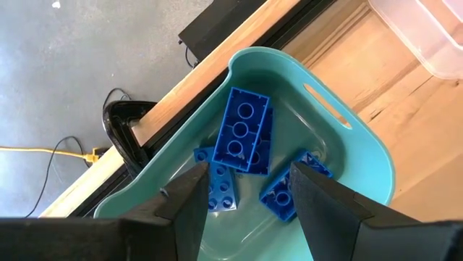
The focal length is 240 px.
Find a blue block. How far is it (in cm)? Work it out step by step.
Location: (248, 104)
Opposite edges: (229, 166), (250, 92)
Span in pixels = √((250 − 229)² + (166 − 92)²) = 77 px
True span ≈ 6.4 cm
Distance = focal length × true span / span in pixels = 240 × 6.4 / 77 = 19.9 cm
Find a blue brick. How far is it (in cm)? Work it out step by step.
Location: (224, 199)
Opposite edges: (208, 147), (226, 210)
Span in pixels = √((226 − 208)² + (210 − 147)²) = 66 px
True span ≈ 6.3 cm
Distance = focal length × true span / span in pixels = 240 × 6.3 / 66 = 22.9 cm
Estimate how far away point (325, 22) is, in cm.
22.2
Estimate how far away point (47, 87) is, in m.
1.214
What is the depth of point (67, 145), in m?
1.229
